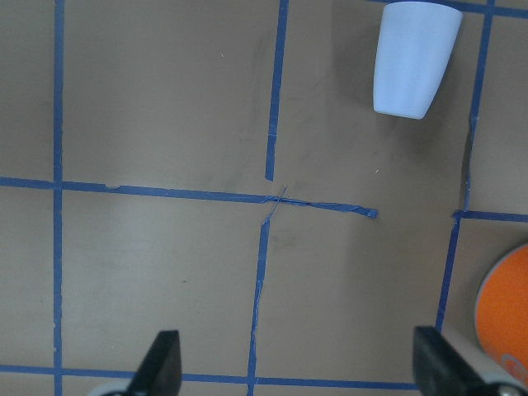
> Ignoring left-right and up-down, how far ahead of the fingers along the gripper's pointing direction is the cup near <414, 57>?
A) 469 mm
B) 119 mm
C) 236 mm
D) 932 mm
C
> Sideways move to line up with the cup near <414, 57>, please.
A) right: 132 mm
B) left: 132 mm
A
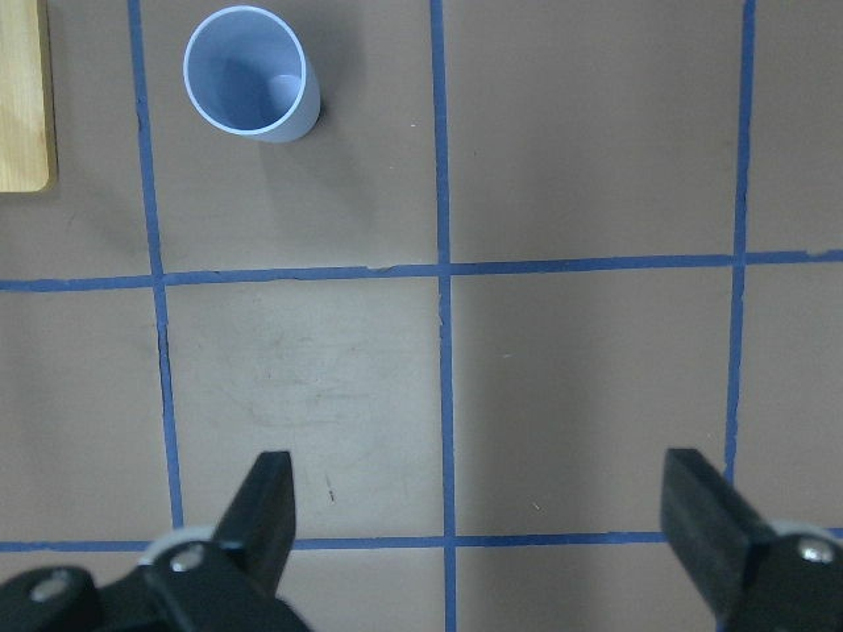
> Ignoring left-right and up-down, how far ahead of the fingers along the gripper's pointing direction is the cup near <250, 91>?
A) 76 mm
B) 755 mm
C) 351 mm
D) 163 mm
C
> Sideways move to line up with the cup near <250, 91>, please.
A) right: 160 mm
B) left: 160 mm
B
